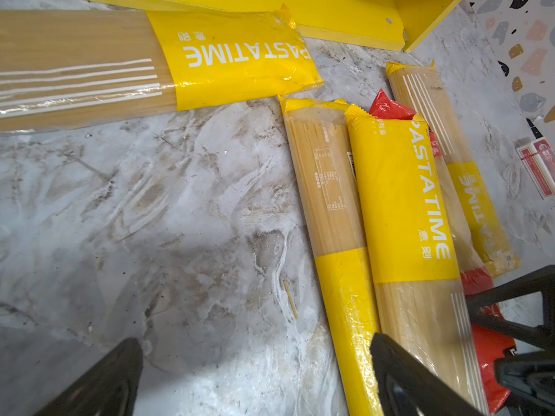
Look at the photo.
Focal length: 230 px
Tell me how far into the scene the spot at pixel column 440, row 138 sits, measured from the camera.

~300 millimetres

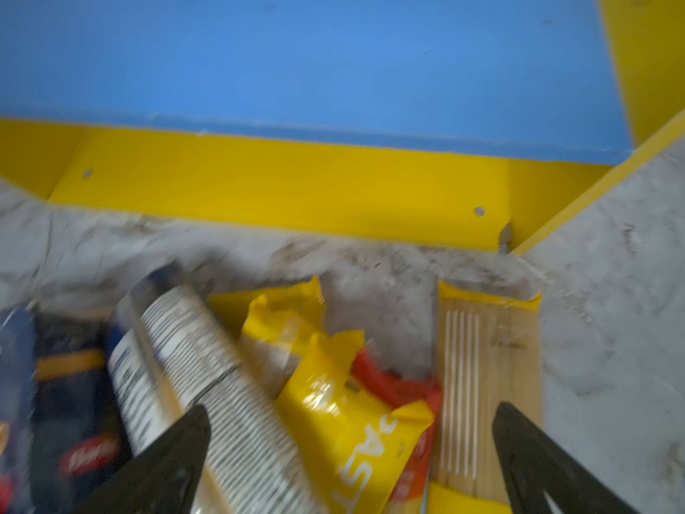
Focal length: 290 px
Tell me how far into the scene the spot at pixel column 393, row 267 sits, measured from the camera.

~281 millimetres

